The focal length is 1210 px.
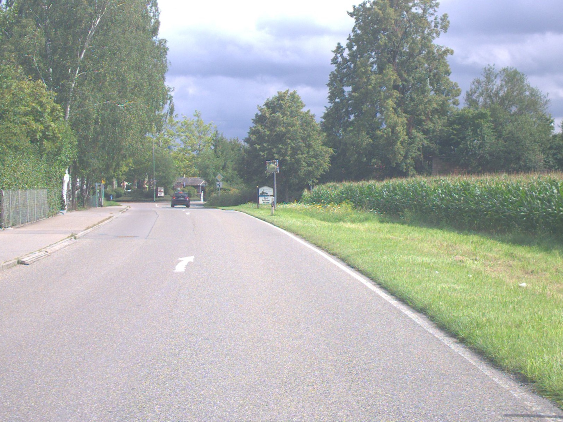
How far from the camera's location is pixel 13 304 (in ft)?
53.2

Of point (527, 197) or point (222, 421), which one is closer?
point (222, 421)

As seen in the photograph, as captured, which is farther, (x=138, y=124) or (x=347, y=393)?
(x=138, y=124)

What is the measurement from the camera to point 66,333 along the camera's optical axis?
1278 centimetres

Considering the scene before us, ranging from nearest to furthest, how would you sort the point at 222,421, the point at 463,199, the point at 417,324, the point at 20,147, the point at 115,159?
1. the point at 222,421
2. the point at 417,324
3. the point at 20,147
4. the point at 463,199
5. the point at 115,159

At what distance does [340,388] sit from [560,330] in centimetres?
420

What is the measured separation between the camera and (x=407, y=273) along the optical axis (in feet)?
68.6

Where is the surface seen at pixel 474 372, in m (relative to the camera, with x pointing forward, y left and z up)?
(10.24, -1.64, -1.36)

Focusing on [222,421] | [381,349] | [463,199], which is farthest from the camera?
[463,199]

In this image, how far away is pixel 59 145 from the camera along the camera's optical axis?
165ft

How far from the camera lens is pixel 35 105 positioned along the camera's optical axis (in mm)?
41498

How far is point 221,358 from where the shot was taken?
35.7 feet

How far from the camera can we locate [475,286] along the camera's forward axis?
60.2 feet

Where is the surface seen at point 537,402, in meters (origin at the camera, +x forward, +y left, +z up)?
(8.86, -1.88, -1.39)

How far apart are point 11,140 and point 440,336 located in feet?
96.2

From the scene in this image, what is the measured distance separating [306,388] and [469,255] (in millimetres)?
18059

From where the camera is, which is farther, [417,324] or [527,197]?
[527,197]

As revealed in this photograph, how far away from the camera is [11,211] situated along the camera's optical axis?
39.0m

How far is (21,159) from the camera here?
4039cm

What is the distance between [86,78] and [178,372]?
57479 mm

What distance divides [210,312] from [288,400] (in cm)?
662

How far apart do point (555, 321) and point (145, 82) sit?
58.0 m

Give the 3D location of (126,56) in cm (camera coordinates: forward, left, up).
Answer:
(6845, 882, 872)
